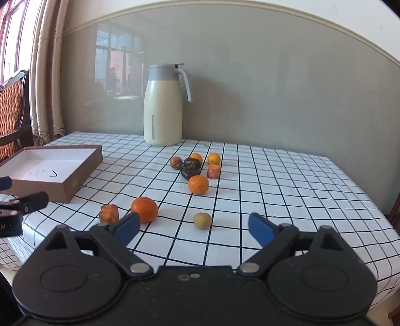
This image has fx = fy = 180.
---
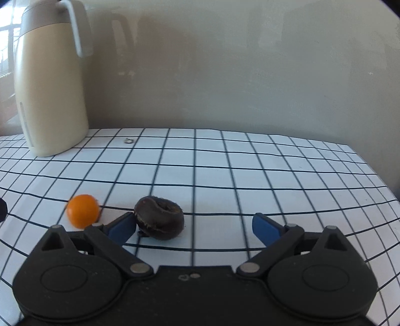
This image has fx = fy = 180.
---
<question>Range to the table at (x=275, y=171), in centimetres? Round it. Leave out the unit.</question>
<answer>24</answer>
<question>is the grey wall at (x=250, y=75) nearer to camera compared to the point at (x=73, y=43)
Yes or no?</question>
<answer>No</answer>
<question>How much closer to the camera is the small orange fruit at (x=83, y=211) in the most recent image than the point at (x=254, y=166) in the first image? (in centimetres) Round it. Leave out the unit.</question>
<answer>36</answer>
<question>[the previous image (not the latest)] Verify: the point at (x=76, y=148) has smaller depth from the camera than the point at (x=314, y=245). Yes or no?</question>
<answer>No</answer>
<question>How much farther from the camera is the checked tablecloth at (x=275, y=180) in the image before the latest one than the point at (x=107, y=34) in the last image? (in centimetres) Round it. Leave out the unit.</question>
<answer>18</answer>
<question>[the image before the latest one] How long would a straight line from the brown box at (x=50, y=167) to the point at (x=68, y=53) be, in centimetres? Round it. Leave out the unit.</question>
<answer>67</answer>
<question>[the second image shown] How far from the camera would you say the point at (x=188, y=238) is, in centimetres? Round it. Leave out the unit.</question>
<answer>16</answer>
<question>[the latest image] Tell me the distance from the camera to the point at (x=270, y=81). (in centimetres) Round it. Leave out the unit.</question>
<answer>30</answer>
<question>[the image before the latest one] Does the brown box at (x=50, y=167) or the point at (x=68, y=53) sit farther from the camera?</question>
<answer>point at (x=68, y=53)</answer>
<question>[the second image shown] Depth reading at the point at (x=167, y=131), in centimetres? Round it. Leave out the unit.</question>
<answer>33</answer>
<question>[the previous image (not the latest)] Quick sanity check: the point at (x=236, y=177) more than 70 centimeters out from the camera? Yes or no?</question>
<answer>No</answer>
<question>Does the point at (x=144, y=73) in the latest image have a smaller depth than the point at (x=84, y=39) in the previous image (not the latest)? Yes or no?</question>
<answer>Yes</answer>
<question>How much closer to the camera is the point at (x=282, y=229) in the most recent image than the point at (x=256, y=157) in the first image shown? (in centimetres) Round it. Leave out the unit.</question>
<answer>48</answer>
